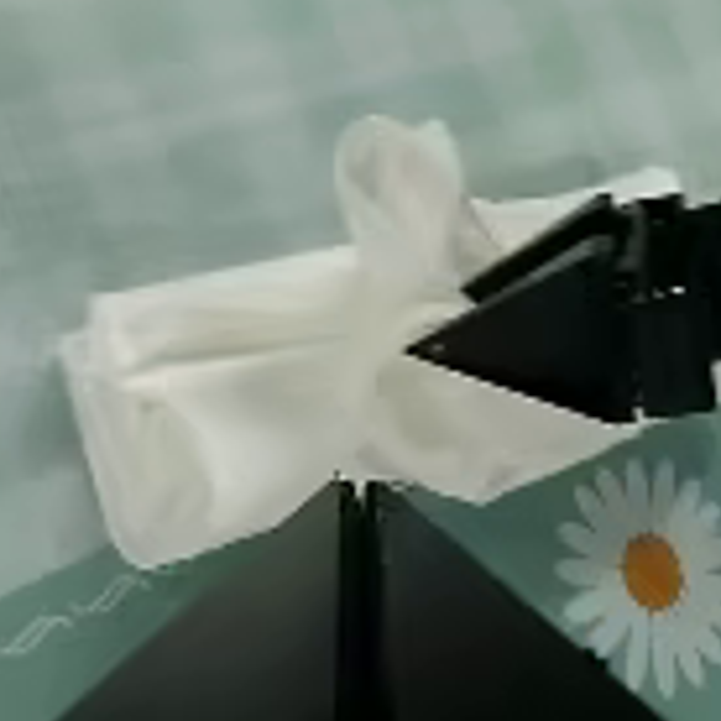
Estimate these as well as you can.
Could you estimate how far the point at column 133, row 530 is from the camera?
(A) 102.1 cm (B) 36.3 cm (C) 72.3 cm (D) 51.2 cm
D

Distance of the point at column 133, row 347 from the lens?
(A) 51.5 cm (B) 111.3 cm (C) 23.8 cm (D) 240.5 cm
A

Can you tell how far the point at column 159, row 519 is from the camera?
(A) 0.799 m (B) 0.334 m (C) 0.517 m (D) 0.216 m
C

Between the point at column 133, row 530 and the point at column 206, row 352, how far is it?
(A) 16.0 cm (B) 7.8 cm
B

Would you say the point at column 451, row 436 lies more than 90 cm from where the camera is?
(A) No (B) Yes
A

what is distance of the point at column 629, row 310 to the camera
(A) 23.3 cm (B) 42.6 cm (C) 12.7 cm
B

